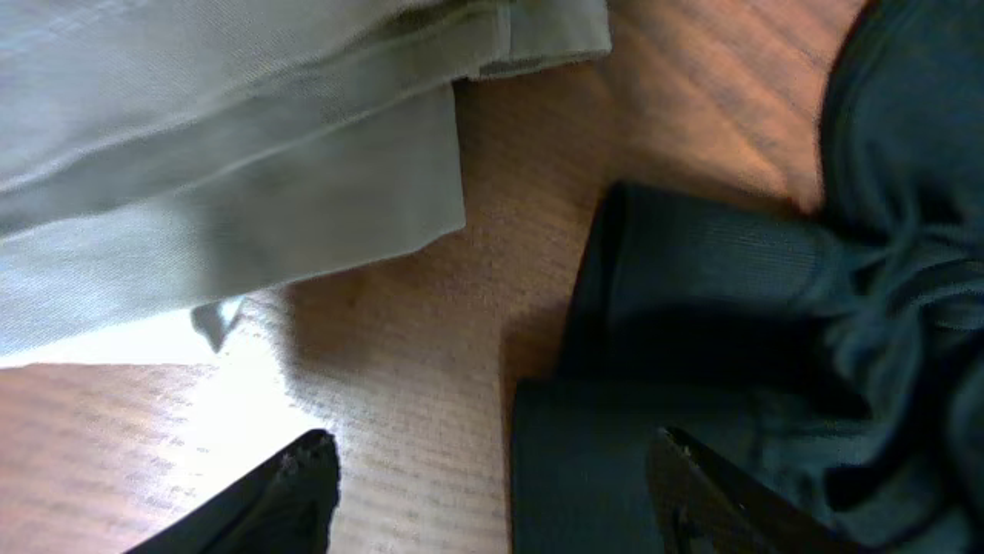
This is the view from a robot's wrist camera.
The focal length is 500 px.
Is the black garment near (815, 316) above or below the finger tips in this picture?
In the picture, the black garment near (815, 316) is above the finger tips.

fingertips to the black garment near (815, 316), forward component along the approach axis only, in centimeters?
About 6cm.

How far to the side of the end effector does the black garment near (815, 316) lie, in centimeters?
I'd say 10cm to the right.

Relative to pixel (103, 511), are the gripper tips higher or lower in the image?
In the image, the gripper tips appear higher than pixel (103, 511).

